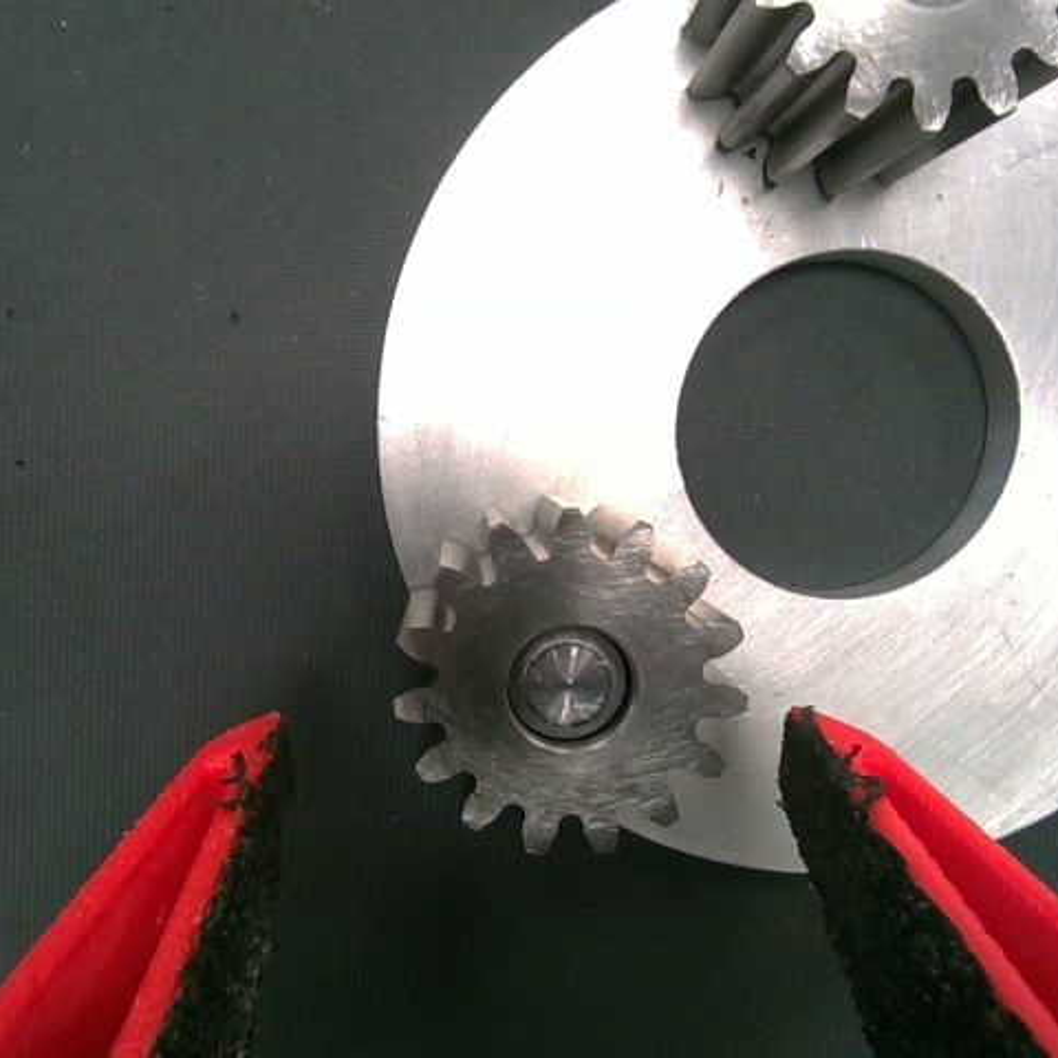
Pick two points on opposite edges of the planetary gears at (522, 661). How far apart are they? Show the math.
Actual size ≈ 3.6 cm
Opposite edges: (406, 616), (696, 730)
Size in pixels = √((696 − 406)² + (730 − 616)²) = 312 px
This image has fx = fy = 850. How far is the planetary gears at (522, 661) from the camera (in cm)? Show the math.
Distance = focal length × actual size / size in pixels = 850 × 3.6 / 312 = 9.8 cm
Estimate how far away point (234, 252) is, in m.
0.124
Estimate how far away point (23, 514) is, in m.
0.128
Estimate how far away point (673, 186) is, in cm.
11.7
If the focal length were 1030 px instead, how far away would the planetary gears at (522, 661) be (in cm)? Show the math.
Distance = focal length × actual size / size in pixels = 1030 × 3.6 / 312 = 11.9 cm
